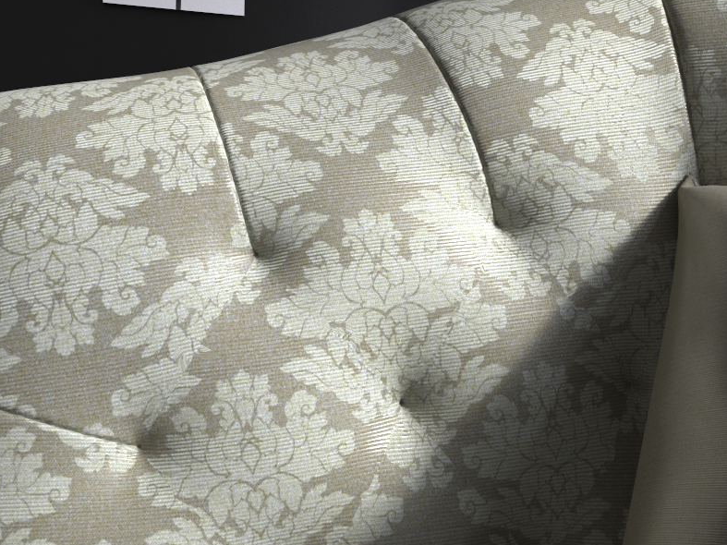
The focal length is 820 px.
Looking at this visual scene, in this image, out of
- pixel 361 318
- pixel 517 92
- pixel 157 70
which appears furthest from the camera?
pixel 157 70

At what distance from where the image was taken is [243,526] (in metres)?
0.63

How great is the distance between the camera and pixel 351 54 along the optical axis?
79 centimetres

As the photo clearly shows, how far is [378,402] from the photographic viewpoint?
2.23ft

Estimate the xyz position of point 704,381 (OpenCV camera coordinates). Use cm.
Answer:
(22, 7, 51)

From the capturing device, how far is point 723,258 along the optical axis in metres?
0.58

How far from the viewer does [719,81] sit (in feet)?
2.37

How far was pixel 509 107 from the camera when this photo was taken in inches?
28.5

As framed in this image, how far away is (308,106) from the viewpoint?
0.74 m

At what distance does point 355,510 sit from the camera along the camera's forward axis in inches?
25.7

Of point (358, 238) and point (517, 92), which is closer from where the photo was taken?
point (358, 238)

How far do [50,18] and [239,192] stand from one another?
6.52 ft

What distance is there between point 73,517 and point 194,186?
0.27m

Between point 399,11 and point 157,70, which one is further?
point 399,11

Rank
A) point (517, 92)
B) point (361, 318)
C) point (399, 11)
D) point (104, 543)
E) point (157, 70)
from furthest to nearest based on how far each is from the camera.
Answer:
point (399, 11)
point (157, 70)
point (517, 92)
point (361, 318)
point (104, 543)

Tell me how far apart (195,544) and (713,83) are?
59cm

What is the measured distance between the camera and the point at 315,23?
2.56m

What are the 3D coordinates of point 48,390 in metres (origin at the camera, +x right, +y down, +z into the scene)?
(-0.23, 0.09, 0.62)

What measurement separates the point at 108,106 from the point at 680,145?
1.67ft

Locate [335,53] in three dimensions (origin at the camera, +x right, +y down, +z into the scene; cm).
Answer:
(-3, -21, 80)

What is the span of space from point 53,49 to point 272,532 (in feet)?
6.92

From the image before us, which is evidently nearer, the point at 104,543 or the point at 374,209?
the point at 104,543

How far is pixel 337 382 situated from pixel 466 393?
108mm
